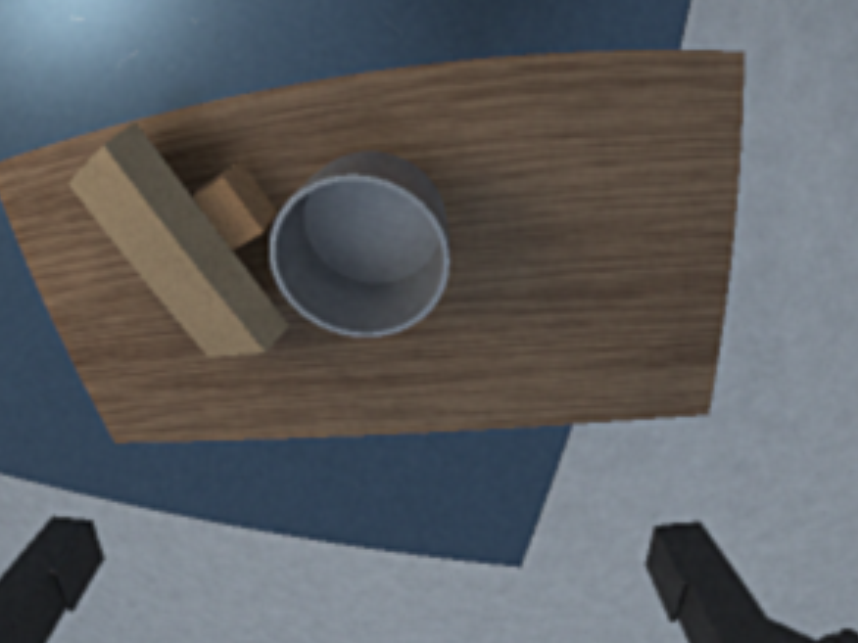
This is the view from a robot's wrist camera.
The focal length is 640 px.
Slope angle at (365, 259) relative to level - 0°
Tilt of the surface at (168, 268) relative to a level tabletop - 29°
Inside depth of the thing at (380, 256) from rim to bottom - 2.1 inches
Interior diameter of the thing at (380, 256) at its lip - 3.8 inches
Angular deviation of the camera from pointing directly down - 33°
